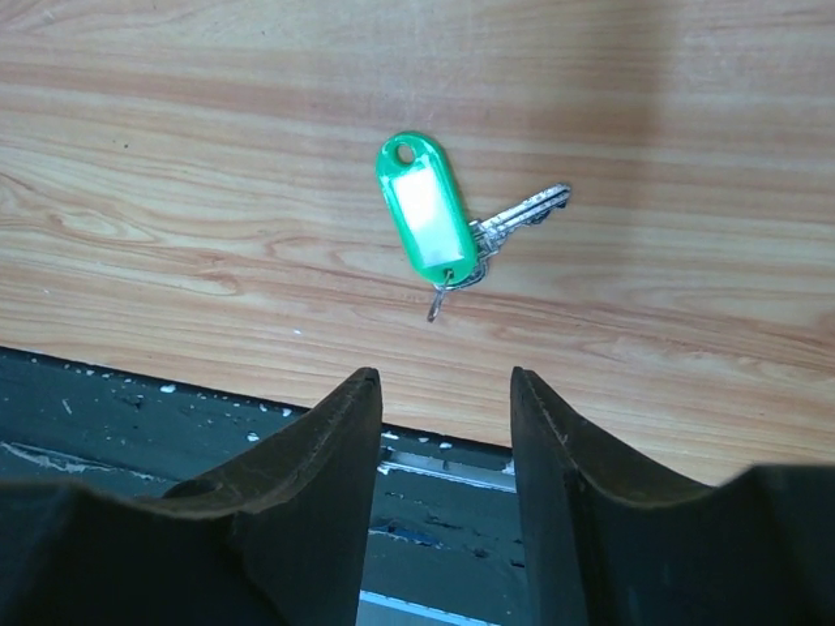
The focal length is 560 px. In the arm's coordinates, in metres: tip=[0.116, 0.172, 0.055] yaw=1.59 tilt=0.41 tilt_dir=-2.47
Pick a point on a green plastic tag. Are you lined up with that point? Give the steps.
Green plastic tag: at (411, 166)
Spot straight below the gripper: (463, 294)
Gap right in the image ≈ -0.014 m
Gap up in the image ≈ 0.044 m
Image right, in the arm's axes = (cos(yaw), sin(yaw)) = (cos(1.59), sin(1.59)) = (-0.019, 1.000)
Image up, in the arm's axes = (-sin(yaw), cos(yaw)) = (-1.000, -0.019)
Move = gap right × image right + gap up × image up = -0.014 × (-0.019, 1.000) + 0.044 × (-1.000, -0.019) = (-0.044, -0.015) m
Goal = tip + move = (0.116, 0.172) + (-0.044, -0.015) = (0.072, 0.157) m
Length of the move = √((-0.044)² + (-0.015)²) = 0.046 m
Lined up (within 0.02 m)? 0.046 ≥ 0.02, so no
